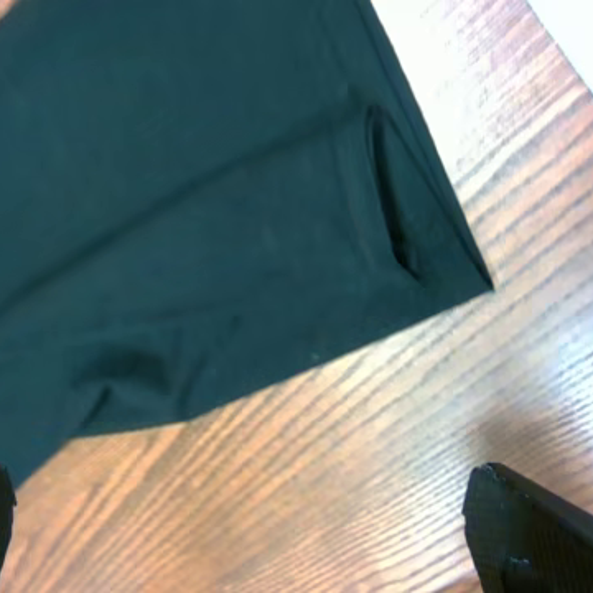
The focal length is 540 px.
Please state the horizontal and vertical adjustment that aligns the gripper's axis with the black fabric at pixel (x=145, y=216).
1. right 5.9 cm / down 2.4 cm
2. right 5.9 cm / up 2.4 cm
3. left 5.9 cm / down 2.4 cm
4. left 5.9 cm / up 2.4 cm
3.
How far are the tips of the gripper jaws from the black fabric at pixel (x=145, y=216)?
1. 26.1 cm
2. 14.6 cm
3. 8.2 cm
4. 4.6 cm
1.
